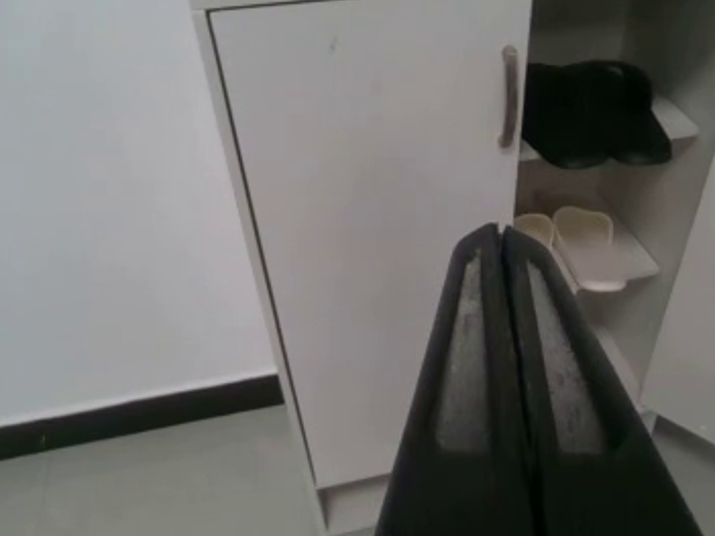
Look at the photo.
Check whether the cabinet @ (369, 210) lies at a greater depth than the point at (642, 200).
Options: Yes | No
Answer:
No
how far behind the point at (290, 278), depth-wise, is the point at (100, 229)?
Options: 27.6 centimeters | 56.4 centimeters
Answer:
27.6 centimeters
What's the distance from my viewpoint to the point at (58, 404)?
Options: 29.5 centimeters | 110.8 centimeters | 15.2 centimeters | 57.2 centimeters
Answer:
110.8 centimeters
